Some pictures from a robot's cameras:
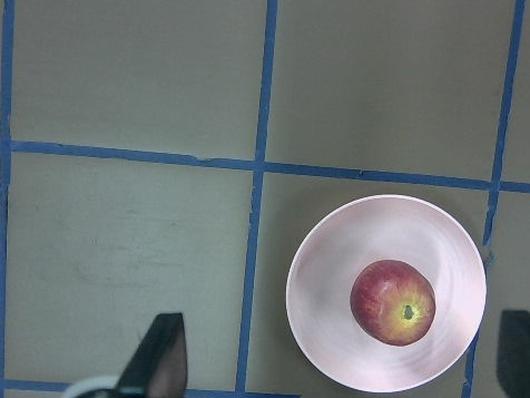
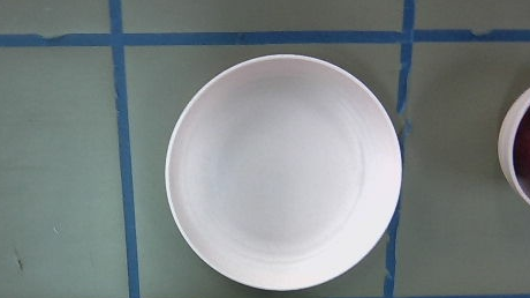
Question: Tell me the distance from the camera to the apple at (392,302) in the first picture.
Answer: Approximately 45.6 centimetres.

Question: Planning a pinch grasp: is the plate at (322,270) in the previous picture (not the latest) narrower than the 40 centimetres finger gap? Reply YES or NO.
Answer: YES.

